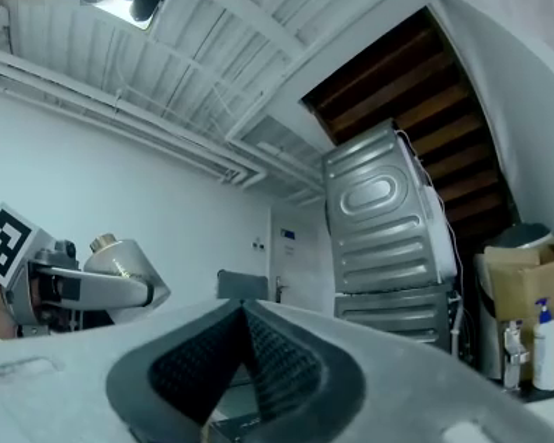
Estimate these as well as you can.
Query: between pixel (124,132) and pixel (132,30) which is further from camera
[a] pixel (132,30)
[b] pixel (124,132)
Result: b
Query: Guess how far pixel (281,73) is from the lens.
[a] 2.00 m
[b] 1.39 m
Result: b
Query: In this picture, how far from the camera is pixel (234,157)?
[a] 2.19 m
[b] 1.02 m
Result: a
Query: quick check: pixel (164,173) or pixel (334,18) closer to cam?
[a] pixel (164,173)
[b] pixel (334,18)
Result: b
Query: Give the 3D distance separating pixel (124,132) and pixel (281,73).
[a] 1.67 m
[b] 0.97 m
Result: a
Query: Need depth of pixel (288,0) from the camera.
[a] 2.00 m
[b] 1.02 m
Result: b
Query: What's the 3D distance pixel (334,18) to pixel (132,30)?
[a] 0.80 m
[b] 1.51 m
Result: b
